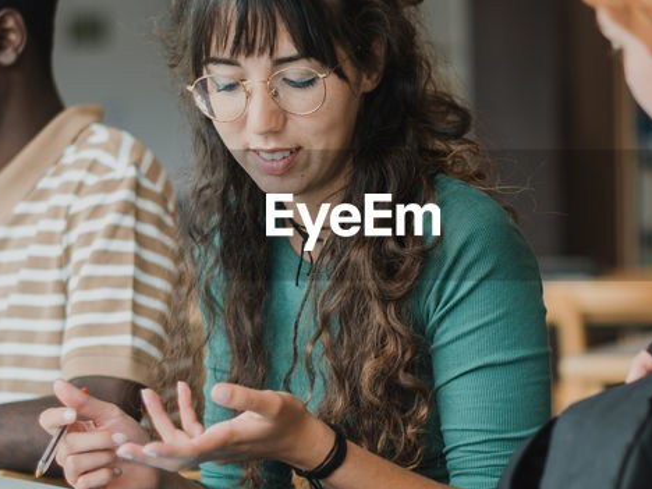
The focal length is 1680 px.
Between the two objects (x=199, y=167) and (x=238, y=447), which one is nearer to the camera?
(x=238, y=447)

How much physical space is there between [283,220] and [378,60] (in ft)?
0.70

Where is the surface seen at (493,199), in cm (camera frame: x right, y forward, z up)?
(19, 189, 5)

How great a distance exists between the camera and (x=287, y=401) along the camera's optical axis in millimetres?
1468

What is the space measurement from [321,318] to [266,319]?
126 mm

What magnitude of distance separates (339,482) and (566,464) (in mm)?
404

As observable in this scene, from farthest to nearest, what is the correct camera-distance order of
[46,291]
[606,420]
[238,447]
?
[46,291], [238,447], [606,420]

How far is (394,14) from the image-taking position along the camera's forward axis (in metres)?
1.91

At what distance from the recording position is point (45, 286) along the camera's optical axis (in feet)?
7.19

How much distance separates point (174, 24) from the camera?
199cm

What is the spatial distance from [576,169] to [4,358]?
4880mm

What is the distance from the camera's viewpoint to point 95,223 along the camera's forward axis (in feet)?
7.01

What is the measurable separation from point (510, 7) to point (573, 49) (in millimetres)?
384

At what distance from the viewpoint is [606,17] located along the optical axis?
1.15 m

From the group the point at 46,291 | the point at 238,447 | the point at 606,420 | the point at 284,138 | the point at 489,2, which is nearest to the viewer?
the point at 606,420

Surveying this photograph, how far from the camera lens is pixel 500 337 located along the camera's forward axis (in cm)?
177

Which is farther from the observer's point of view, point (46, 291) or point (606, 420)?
point (46, 291)

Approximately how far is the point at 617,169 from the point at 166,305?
6408 mm

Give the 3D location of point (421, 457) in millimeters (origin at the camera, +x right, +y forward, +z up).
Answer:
(103, 1820, -231)

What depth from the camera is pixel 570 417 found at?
4.05 feet

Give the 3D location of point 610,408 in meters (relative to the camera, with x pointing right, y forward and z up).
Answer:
(0.21, 1.21, -0.12)

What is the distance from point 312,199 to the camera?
75.4 inches

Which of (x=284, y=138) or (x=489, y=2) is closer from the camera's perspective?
(x=284, y=138)
